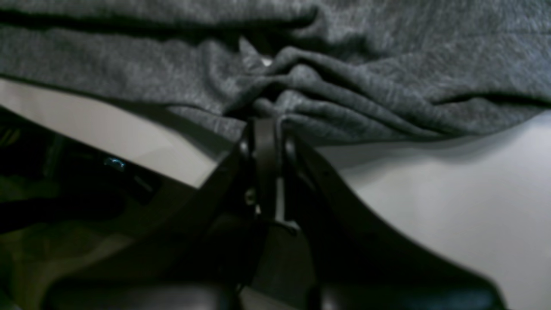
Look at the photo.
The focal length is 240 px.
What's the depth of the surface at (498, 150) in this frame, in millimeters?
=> 141 millimeters
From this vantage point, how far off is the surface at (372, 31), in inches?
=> 5.2 inches
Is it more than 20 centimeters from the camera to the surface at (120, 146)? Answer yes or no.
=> no
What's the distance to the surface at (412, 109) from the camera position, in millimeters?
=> 123 millimeters
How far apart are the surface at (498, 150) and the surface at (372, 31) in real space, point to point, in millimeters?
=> 105 millimeters
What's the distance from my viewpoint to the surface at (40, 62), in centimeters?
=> 15.9 centimeters
